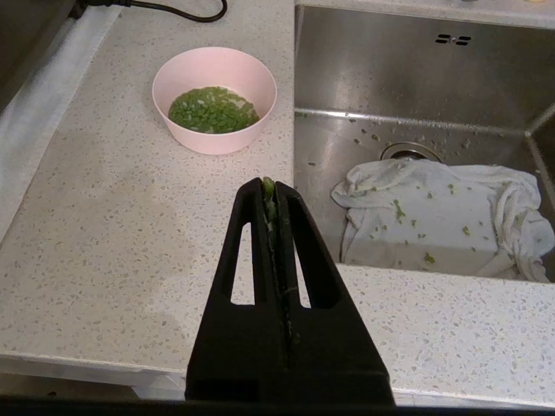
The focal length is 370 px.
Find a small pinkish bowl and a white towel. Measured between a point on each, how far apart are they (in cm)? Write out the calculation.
Small pinkish bowl: at (207, 67), depth ≈ 38.8 cm
White towel: at (443, 218), depth ≈ 54.6 cm
Difference across the image ≈ 37.4 cm
Depth difference = 54.6 - 38.8 = 15.8 cm
Distance = sqrt(difference across the image^2 + depth difference^2) = sqrt(37.4^2 + 15.8^2) = 40.6 cm
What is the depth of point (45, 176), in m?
0.348
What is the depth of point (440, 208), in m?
0.554
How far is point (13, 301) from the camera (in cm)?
28.8
